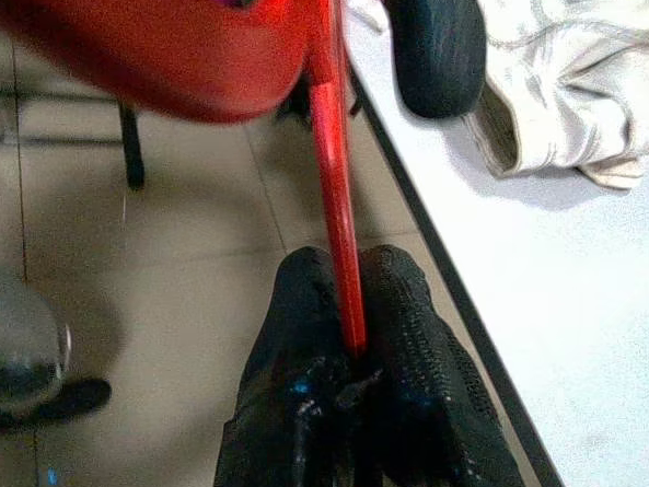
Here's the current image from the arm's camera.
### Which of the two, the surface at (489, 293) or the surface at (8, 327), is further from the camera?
the surface at (8, 327)

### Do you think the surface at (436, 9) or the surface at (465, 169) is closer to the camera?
the surface at (436, 9)

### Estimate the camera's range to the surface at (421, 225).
314 mm

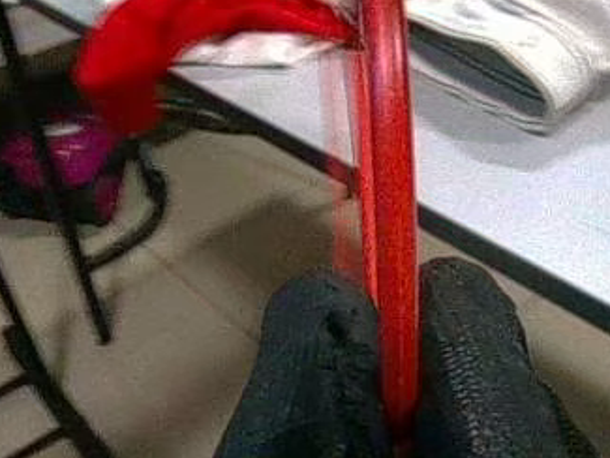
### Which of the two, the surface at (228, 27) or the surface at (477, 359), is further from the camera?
the surface at (228, 27)

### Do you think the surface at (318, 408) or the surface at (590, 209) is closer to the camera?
the surface at (318, 408)

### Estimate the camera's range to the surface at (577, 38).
371 mm

